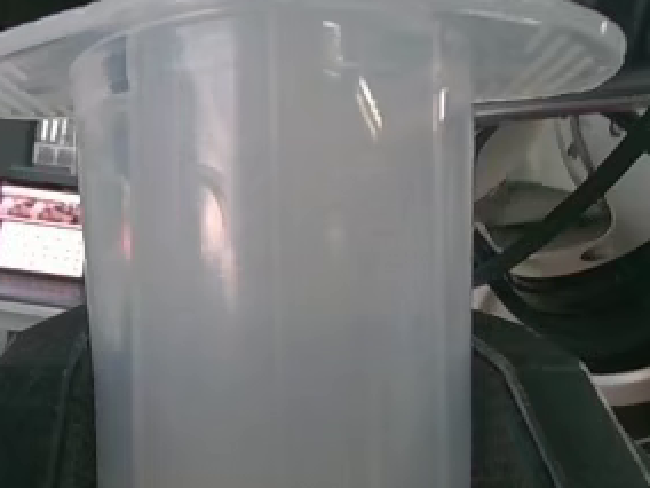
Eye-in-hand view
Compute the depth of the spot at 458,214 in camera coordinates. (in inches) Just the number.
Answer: 3.3
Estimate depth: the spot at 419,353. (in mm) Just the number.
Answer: 79
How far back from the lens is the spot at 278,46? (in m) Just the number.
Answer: 0.075
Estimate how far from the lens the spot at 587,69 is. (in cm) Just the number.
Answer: 9.8
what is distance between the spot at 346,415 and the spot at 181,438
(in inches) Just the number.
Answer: 0.6
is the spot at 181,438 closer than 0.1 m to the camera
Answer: yes
